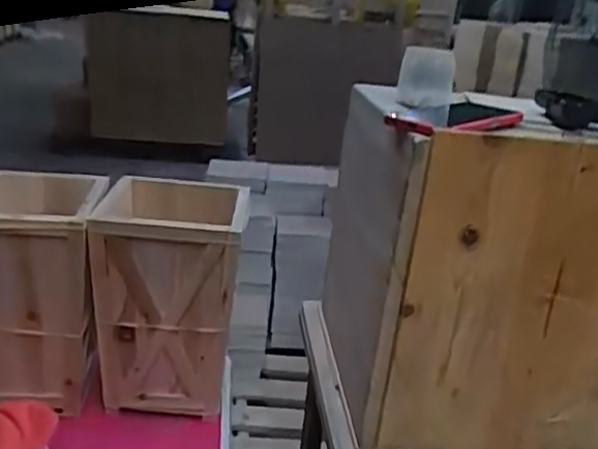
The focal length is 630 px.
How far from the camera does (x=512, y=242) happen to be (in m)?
0.623

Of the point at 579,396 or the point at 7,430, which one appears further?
the point at 579,396

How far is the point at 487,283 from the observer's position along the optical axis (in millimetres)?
643

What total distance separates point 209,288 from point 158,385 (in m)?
0.277

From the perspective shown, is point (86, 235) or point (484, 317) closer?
point (484, 317)

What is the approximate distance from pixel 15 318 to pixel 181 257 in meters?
0.297

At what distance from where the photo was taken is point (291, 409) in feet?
5.694

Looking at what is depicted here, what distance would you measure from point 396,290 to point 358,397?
15.2 cm

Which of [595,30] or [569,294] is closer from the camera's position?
[569,294]

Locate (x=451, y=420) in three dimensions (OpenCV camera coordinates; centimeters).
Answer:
(17.3, 22.3, 72.0)

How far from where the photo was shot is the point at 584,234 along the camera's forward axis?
2.085 feet

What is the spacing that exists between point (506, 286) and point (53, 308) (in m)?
0.728

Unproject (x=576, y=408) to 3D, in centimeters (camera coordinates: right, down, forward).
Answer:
(31.9, 21.1, 72.8)

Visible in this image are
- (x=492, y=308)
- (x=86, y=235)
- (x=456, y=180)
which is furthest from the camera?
(x=86, y=235)

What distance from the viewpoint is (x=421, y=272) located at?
631 mm

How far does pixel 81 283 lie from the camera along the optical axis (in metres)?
1.030

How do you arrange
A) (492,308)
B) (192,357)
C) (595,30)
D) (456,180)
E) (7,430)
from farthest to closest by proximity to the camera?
(595,30) > (192,357) > (492,308) > (456,180) > (7,430)

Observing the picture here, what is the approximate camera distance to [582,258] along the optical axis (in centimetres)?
64.5

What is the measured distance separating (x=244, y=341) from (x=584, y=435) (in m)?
1.238

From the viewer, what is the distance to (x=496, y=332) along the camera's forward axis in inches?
26.54

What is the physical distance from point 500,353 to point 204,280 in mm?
495

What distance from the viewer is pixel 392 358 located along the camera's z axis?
67.2 cm

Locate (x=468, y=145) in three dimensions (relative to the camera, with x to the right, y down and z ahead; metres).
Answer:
(0.157, -0.073, 0.587)
